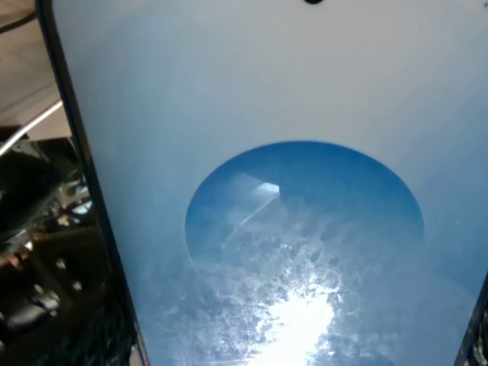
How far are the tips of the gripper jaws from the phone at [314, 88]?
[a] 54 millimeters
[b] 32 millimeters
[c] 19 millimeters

a

